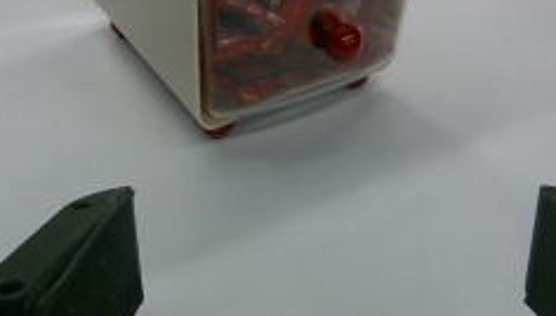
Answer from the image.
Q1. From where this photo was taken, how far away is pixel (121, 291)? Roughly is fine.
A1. around 9 cm

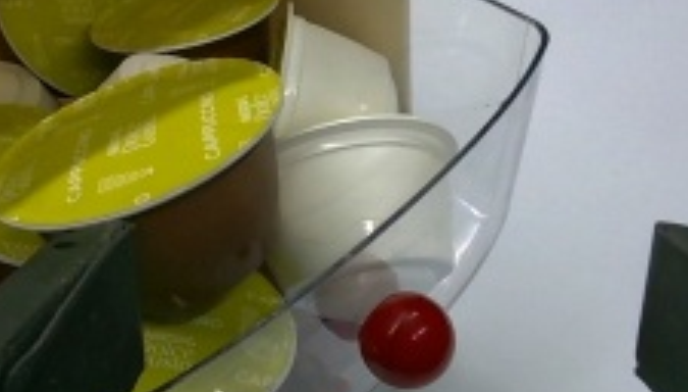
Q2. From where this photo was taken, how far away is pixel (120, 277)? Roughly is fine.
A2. around 9 cm

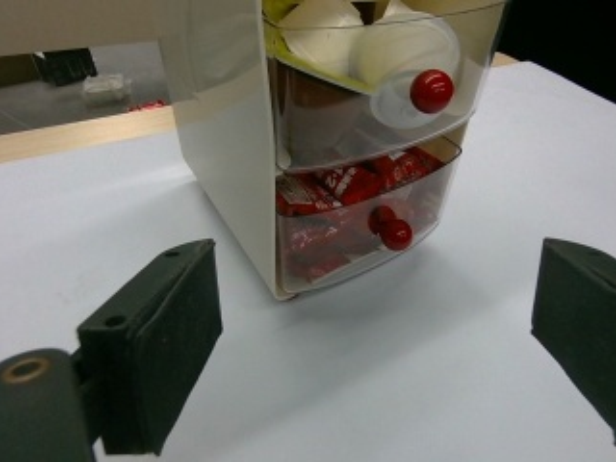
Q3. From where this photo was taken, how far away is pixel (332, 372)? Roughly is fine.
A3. around 22 cm

